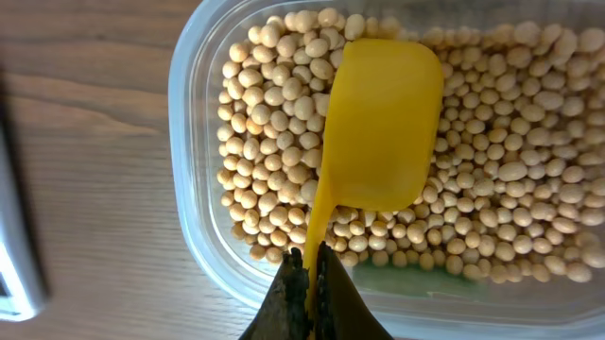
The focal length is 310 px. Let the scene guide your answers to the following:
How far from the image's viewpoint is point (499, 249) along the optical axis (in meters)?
0.12

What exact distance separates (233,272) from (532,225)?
114 mm

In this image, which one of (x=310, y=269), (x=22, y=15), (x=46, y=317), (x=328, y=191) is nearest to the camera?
(x=310, y=269)

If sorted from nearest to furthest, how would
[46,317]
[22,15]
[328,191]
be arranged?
[328,191], [22,15], [46,317]

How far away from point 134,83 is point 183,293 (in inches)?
5.44

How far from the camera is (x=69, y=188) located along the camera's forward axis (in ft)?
0.65

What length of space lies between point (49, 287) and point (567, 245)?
309 mm

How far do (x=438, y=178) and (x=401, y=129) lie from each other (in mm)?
32

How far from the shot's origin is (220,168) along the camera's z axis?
118 millimetres

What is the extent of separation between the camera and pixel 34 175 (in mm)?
200

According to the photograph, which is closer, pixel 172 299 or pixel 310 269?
pixel 310 269

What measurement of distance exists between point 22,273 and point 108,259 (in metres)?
0.06

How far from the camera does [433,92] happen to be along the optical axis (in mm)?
98

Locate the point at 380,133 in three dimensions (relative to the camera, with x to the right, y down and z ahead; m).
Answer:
(0.026, -0.011, 0.098)

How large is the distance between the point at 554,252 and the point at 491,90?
2.55 inches

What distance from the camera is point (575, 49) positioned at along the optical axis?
10.1 cm

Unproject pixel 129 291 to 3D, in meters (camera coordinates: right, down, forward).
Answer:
(-0.119, 0.086, 0.213)

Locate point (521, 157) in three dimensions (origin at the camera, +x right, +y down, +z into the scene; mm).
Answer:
(81, -4, 111)

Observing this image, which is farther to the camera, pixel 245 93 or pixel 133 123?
pixel 133 123

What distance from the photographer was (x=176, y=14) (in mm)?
161

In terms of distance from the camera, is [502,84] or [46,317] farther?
[46,317]

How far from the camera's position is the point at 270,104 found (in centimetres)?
11.4

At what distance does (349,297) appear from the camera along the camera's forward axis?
6.5cm
